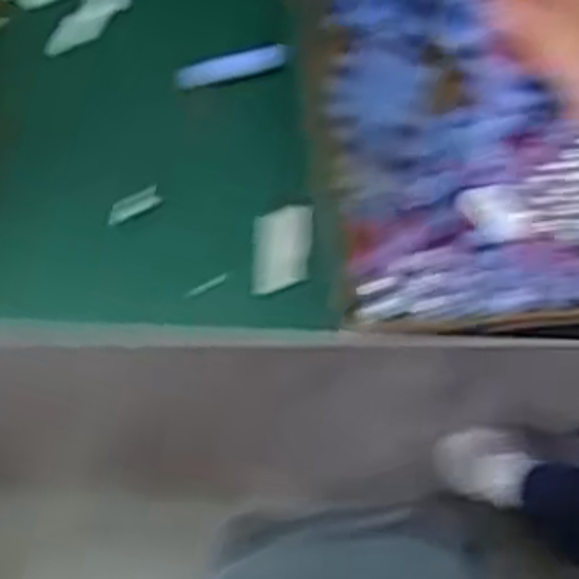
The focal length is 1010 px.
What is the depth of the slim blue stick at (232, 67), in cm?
84.7
